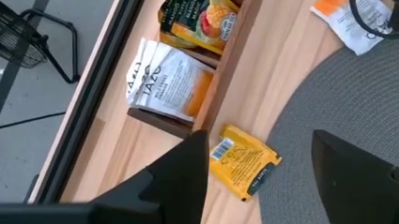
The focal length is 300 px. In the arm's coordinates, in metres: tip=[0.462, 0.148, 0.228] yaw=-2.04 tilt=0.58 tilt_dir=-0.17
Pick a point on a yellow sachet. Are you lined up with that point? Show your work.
Yellow sachet: pixel (246, 161)
Where the gripper would land: (284, 152)
Gap right in the picture ≈ -0.041 m
Gap up in the picture ≈ -0.011 m
Picture right, in the arm's axes = (cos(yaw), sin(yaw)) = (cos(-2.04), sin(-2.04)) = (-0.452, -0.892)
Picture up, in the arm's axes = (-sin(yaw), cos(yaw)) = (0.892, -0.452)
Move = gap right × picture right + gap up × picture up = -0.041 × (-0.452, -0.892) + (-0.011) × (0.892, -0.452) = (0.009, 0.042) m
Target = tip + move = (0.462, 0.148) + (0.009, 0.042) = (0.471, 0.190) m
Length of the move = √(0.009² + 0.042²) = 0.043 m
Lined up (within 0.02 m)? 0.043 ≥ 0.02, so no
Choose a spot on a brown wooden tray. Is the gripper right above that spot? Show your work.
Brown wooden tray: pixel (215, 82)
Where the gripper would land: (284, 152)
Gap right in the picture ≈ -0.063 m
Gap up in the picture ≈ 0.067 m
Picture right, in the arm's axes = (cos(yaw), sin(yaw)) = (cos(-2.04), sin(-2.04)) = (-0.452, -0.892)
Picture up, in the arm's axes = (-sin(yaw), cos(yaw)) = (0.892, -0.452)
Move = gap right × picture right + gap up × picture up = -0.063 × (-0.452, -0.892) + 0.067 × (0.892, -0.452) = (0.088, 0.026) m
Target = tip + move = (0.462, 0.148) + (0.088, 0.026) = (0.550, 0.174) m
Length of the move = √(0.088² + 0.026²) = 0.092 m
Lined up (within 0.02 m)? 0.092 ≥ 0.02, so no
